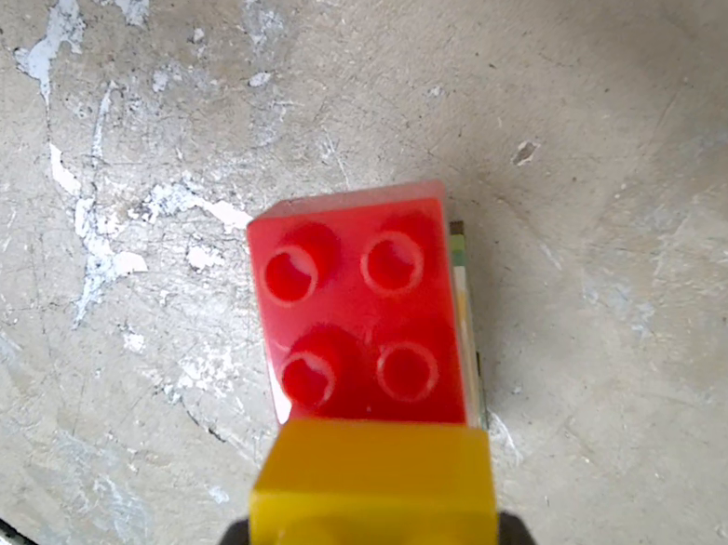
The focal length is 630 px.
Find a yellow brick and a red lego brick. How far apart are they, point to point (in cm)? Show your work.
Yellow brick: at (373, 498), depth ≈ 8.0 cm
Red lego brick: at (348, 255), depth ≈ 10.2 cm
Difference across the image ≈ 2.7 cm
Depth difference = 10.2 - 8.0 = 2.2 cm
Distance = √(difference across the image² + depth difference²) = √(2.7² + 2.2²) = 3.5 cm
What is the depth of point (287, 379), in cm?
10.4
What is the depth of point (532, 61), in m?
0.22
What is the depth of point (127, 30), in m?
0.24
